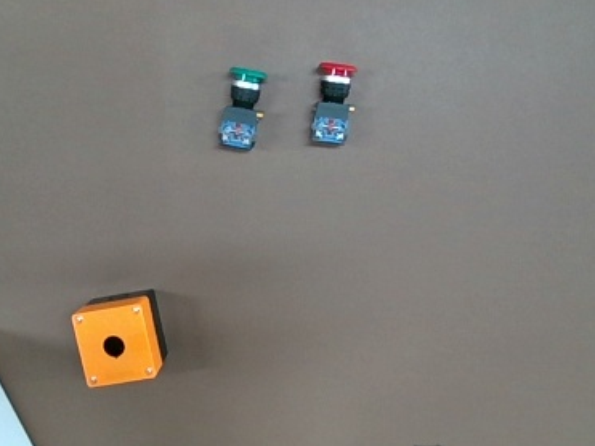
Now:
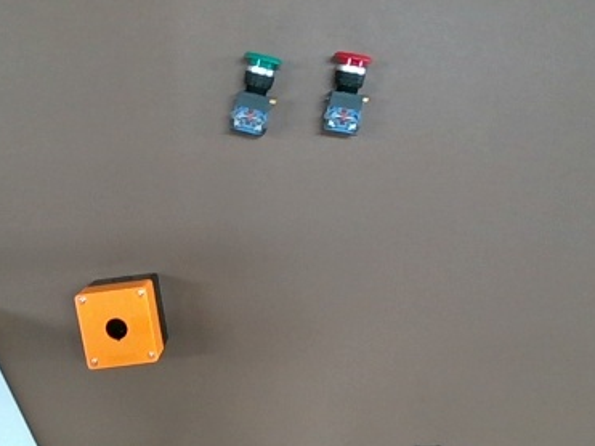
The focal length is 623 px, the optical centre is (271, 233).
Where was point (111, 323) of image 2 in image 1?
[108, 341]
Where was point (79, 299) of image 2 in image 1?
[76, 318]
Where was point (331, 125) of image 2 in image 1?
[319, 136]
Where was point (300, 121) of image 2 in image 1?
[288, 132]
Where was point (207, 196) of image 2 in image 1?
[200, 211]
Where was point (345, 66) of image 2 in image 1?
[330, 76]
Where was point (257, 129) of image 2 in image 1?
[245, 142]
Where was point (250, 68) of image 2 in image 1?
[236, 82]
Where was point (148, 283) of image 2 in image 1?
[143, 299]
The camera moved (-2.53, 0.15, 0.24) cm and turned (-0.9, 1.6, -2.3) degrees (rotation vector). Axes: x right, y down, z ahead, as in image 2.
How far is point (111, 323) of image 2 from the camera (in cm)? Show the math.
In image 1: (108, 341)
Lens distortion: small
Without the rotation = (108, 341) rotated by (0.9, -1.6, 2.3) degrees = (86, 325)
Parallax in x = 86 - 111 = -25 px
Pixels from centre = 86 - 271 = -185 px
Depth = (focal length * move right - pixels from centre * move ahead) / parallax = (623 * (-2.53) - (-185) * 0.24) / (-25) = (-1576.19 - (-44.4)) / (-25) = -1531.79 / (-25) = 61.3 cm
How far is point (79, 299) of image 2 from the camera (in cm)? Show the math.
In image 1: (76, 318)
Lens distortion: small
Without the rotation = (76, 318) rotated by (0.9, -1.6, 2.3) degrees = (54, 301)
Parallax in x = 54 - 79 = -25 px
Pixels from centre = 54 - 271 = -217 px
Depth = (focal length * move right - pixels from centre * move ahead) / parallax = (623 * (-2.53) - (-217) * 0.24) / (-25) = (-1576.19 - (-52.08)) / (-25) = -1524.11 / (-25) = 61.0 cm
